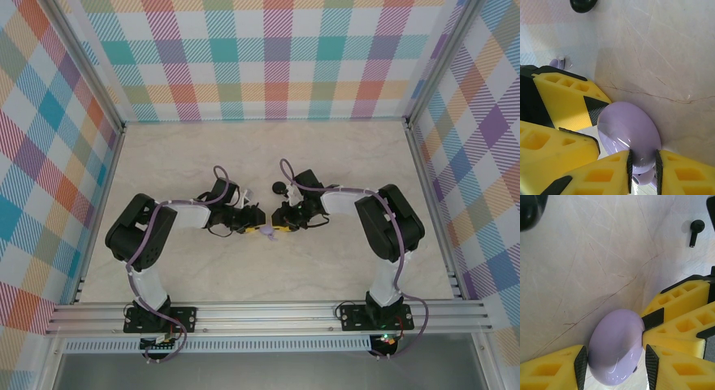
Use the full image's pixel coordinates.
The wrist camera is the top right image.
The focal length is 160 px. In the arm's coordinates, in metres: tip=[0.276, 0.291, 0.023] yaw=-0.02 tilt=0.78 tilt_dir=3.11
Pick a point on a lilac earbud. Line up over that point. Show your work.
Lilac earbud: at (556, 62)
Going straight down, the gripper lands at: (644, 158)
Offset right in the picture ≈ -0.151 m
Offset up in the picture ≈ 0.032 m
Picture right, in the arm's axes = (cos(yaw), sin(yaw)) = (cos(-0.02), sin(-0.02)) = (1.000, -0.020)
Picture up, in the arm's axes = (-sin(yaw), cos(yaw)) = (0.020, 1.000)
Move = offset right × picture right + offset up × picture up = -0.151 × (1.000, -0.020) + 0.032 × (0.020, 1.000) = (-0.150, 0.035) m
Target = tip + move = (0.276, 0.291) + (-0.150, 0.035) = (0.126, 0.326) m
Length of the move = √((-0.150)² + 0.035²) = 0.154 m
Lined up before moving (within 0.02 m)? 0.154 ≥ 0.02, so no
